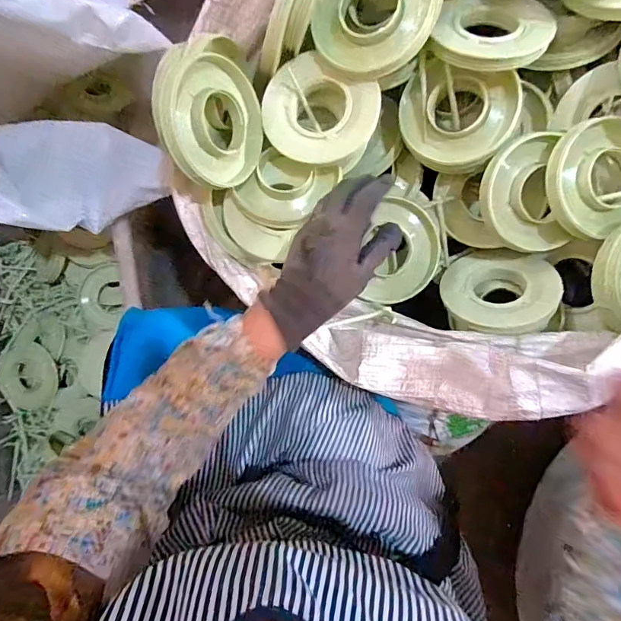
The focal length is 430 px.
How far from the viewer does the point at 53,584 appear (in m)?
0.239

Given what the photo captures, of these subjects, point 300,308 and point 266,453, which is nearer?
point 300,308

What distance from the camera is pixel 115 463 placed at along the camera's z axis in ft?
1.068

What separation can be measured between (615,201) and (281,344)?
406 millimetres

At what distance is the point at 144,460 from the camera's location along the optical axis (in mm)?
333

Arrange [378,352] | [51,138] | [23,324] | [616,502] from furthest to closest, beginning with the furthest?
[23,324]
[51,138]
[378,352]
[616,502]

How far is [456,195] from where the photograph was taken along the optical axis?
523 millimetres

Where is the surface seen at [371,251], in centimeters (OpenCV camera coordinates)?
(5.5, -5.5, 38.3)

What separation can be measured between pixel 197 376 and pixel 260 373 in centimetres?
5.1

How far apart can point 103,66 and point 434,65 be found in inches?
30.50

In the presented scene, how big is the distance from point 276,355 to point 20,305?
0.792 meters

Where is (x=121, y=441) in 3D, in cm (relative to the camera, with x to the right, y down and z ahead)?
(-14.4, 9.8, 33.1)

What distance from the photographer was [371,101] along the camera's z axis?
17.72 inches

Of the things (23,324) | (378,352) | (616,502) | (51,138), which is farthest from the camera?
(23,324)

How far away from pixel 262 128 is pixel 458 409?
0.372 metres

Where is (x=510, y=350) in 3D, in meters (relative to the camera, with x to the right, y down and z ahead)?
(0.220, 0.042, 0.474)

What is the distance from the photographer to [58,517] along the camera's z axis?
0.279m

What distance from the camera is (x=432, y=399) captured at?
0.445 meters

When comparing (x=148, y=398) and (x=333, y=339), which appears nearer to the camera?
(x=148, y=398)

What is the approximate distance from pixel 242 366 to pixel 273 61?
0.333 meters

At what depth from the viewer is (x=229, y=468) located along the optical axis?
0.489m

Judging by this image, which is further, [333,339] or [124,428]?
[333,339]

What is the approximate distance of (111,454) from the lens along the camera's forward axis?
32.6 centimetres
